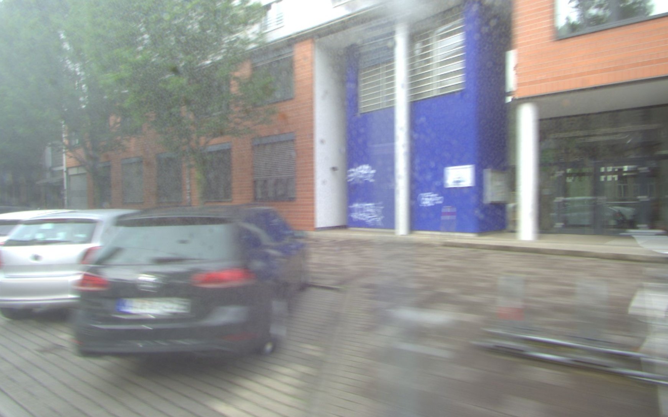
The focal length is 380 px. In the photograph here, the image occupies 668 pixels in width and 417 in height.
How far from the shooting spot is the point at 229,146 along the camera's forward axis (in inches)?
653

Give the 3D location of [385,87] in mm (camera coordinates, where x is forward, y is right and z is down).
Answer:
(1838, 247, -563)

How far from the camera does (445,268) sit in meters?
7.57

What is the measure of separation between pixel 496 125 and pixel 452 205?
114 inches

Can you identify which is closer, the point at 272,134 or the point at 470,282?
the point at 470,282

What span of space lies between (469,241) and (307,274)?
224 inches

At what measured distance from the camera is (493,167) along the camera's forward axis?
1190 cm

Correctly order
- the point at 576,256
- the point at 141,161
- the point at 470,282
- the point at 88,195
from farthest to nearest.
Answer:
the point at 88,195, the point at 141,161, the point at 576,256, the point at 470,282

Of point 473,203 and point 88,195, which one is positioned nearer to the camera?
point 473,203

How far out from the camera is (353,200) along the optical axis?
569 inches

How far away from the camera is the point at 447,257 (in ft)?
28.5

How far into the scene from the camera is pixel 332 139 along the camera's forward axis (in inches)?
591

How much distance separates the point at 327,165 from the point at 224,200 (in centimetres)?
533

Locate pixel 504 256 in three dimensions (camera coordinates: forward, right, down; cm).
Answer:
(858, 384, 105)

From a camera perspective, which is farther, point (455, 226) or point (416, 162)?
point (416, 162)

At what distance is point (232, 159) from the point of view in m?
16.4

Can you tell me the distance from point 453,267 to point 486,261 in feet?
2.96

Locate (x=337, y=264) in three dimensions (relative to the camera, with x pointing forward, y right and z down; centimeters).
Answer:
(826, 8, 119)

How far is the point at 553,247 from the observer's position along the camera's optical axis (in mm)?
8836

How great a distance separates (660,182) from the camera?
47.5 feet

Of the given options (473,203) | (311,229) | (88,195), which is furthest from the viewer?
(88,195)

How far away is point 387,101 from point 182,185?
18662 millimetres

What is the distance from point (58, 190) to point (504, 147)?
31.2 meters
